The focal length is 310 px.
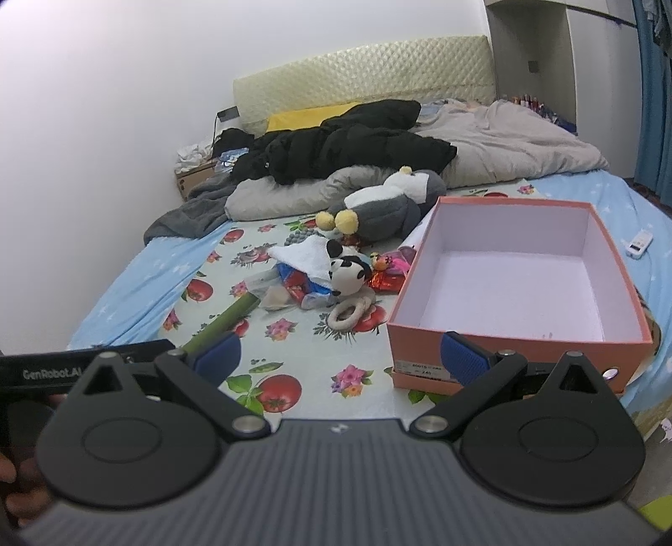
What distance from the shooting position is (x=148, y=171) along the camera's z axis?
1657mm

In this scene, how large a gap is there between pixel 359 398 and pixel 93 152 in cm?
181.0

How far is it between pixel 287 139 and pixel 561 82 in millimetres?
1878

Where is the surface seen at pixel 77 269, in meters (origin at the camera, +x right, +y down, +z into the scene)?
(-1.345, 0.042, 1.171)

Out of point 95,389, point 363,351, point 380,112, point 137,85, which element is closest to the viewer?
point 95,389

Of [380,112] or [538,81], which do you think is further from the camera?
[538,81]

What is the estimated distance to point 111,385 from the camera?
0.07 m

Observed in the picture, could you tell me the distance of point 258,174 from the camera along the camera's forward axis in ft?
3.66

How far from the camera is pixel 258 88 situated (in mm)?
1920

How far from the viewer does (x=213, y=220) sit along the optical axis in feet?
3.29

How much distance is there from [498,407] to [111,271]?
1.85 metres

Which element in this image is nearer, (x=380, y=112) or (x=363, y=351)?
(x=363, y=351)

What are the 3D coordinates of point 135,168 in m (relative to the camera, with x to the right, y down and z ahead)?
(-1.256, -0.568, 1.554)

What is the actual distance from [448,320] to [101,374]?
0.47 m

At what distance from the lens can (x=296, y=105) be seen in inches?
76.95

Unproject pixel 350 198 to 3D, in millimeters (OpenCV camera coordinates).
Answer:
(22, -146, 712)

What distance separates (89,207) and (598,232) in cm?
197.9

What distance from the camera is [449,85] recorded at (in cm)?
177.1

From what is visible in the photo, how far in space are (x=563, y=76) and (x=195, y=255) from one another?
7.512 ft

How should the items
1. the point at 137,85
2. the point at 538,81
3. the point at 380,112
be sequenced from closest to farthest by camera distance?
the point at 380,112, the point at 137,85, the point at 538,81

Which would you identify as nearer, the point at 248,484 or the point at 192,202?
the point at 248,484

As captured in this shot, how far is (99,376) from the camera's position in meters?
0.07

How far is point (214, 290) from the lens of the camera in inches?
26.74
